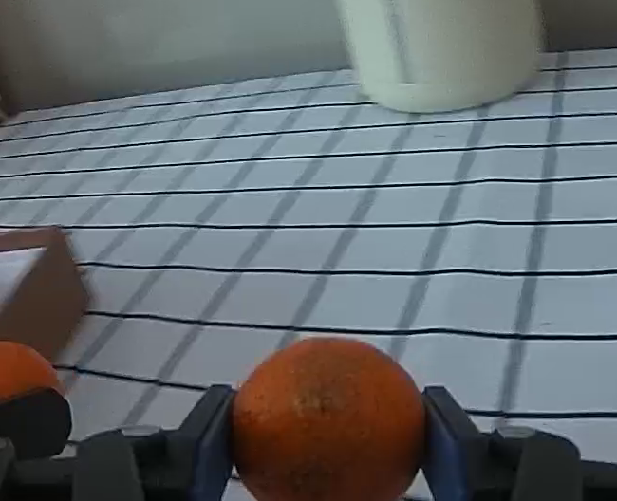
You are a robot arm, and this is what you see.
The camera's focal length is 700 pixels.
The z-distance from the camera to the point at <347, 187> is 15.8 in.
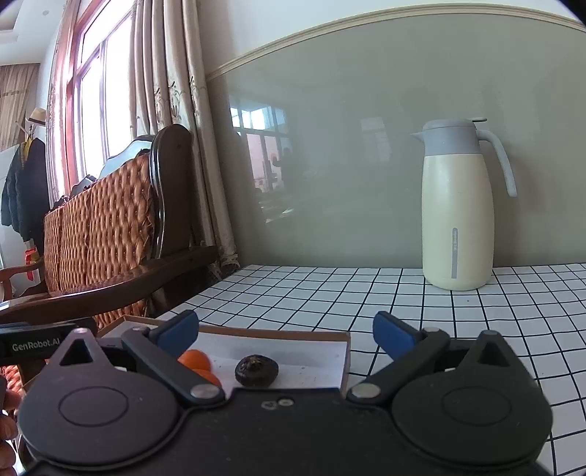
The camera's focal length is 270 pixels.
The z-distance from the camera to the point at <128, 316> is 14.1 in.
